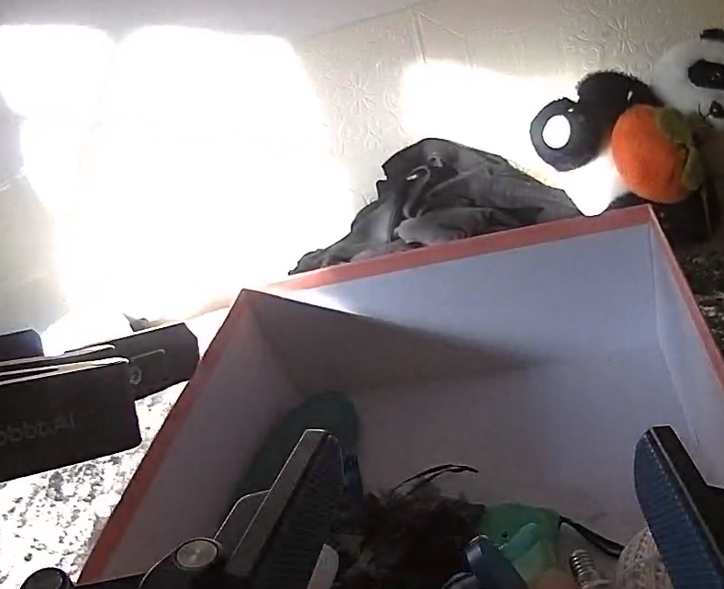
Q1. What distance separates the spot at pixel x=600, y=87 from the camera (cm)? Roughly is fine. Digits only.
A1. 52

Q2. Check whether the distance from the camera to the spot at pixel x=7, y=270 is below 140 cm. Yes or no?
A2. Yes

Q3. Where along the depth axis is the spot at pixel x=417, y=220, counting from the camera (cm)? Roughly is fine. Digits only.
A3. 67

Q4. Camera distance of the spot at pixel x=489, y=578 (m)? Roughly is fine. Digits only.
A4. 0.25

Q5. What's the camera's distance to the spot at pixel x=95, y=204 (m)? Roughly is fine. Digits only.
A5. 0.83

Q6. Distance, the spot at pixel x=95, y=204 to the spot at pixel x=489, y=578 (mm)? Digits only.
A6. 809

